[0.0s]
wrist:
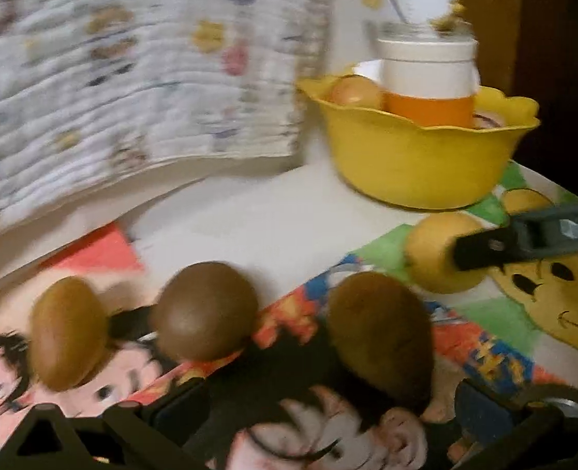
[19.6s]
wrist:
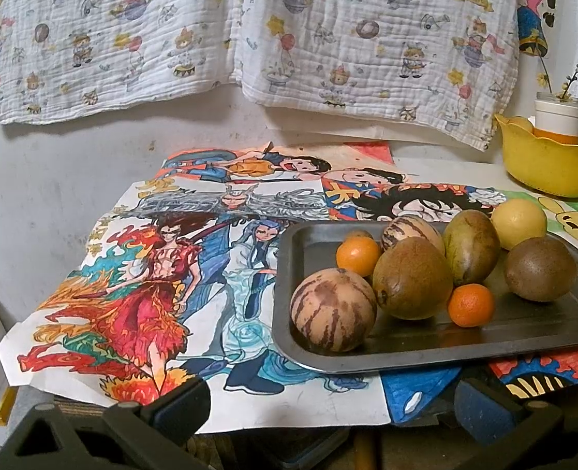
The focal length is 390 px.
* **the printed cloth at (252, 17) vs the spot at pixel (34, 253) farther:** The spot at pixel (34, 253).
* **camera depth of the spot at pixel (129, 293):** 0.293 meters.
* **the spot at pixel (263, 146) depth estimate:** 0.638 meters.
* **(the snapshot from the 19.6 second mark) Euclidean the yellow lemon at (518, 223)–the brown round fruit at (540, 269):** 0.090 meters.
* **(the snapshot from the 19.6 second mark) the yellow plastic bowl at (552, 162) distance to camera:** 0.463 meters.
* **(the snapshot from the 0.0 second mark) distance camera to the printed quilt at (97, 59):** 0.221 meters.
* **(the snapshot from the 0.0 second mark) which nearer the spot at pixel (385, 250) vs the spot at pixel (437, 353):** The spot at pixel (437, 353).
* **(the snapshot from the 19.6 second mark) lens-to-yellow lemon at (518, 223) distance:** 0.320 meters.
